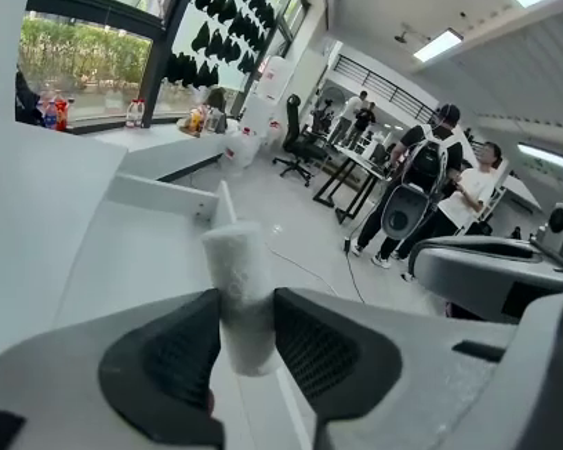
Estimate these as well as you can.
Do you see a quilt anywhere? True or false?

False

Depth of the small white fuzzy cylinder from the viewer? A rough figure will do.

The camera is 0.1 metres from the small white fuzzy cylinder.

